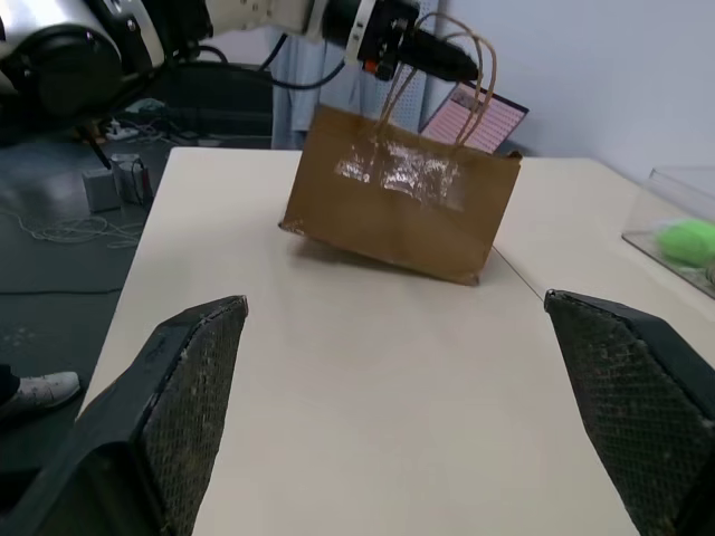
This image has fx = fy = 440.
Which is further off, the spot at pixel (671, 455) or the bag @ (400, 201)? Between the bag @ (400, 201) and the spot at pixel (671, 455), the one that lies farther from the camera is the bag @ (400, 201).
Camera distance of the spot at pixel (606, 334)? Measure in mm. Relative to the camera, the spot at pixel (606, 334) sits at a depth of 78 mm.
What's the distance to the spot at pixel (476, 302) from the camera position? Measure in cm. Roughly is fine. In this image, the depth of the spot at pixel (476, 302) is roughly 40 cm.
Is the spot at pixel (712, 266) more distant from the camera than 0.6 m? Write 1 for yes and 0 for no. 0
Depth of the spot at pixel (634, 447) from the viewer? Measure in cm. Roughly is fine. The spot at pixel (634, 447) lies at roughly 7 cm from the camera.
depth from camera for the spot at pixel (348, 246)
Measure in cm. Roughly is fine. The distance from the camera to the spot at pixel (348, 246) is 42 cm.
